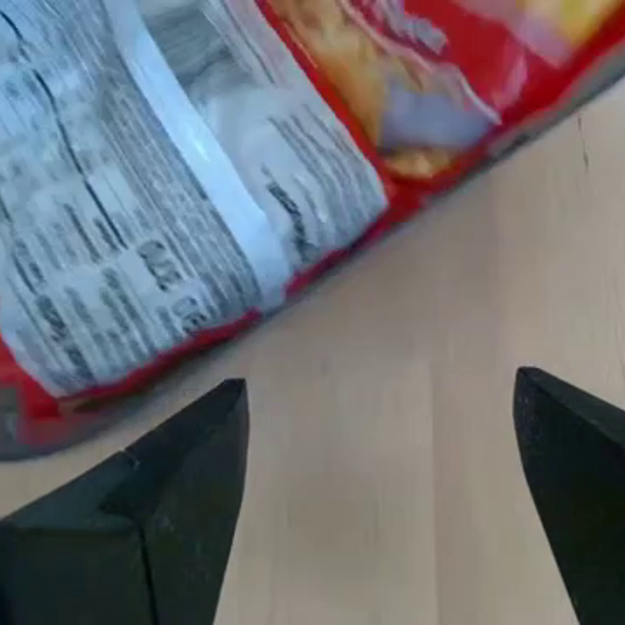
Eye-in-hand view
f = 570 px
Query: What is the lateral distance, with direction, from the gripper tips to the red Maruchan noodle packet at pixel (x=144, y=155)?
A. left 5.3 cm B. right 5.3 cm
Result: A
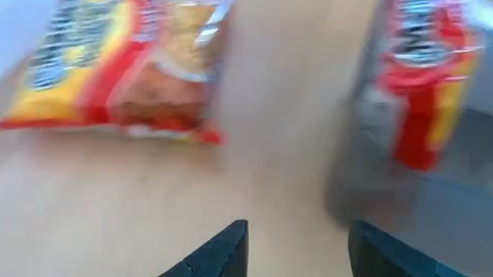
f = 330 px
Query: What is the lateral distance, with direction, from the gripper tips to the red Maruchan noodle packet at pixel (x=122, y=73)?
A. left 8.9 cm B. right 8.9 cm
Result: A
